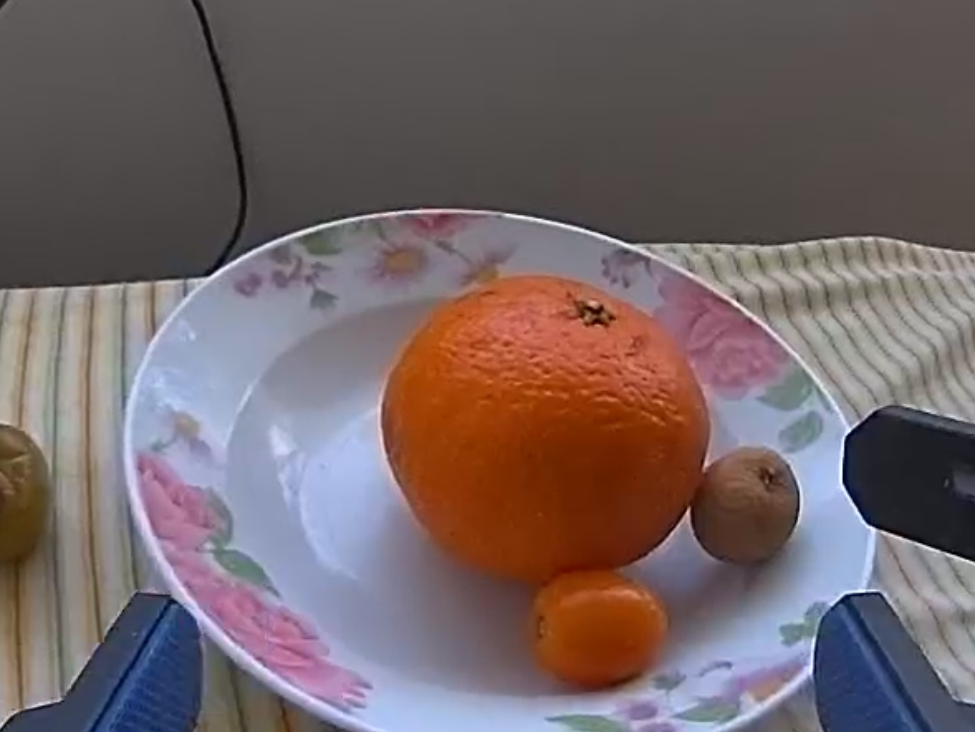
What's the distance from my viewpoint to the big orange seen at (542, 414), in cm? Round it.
roughly 20 centimeters

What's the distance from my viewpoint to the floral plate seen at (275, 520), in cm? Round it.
roughly 22 centimeters

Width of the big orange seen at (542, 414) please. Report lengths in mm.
roughly 68 millimeters

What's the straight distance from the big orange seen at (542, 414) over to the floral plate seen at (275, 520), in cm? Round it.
roughly 7 centimeters

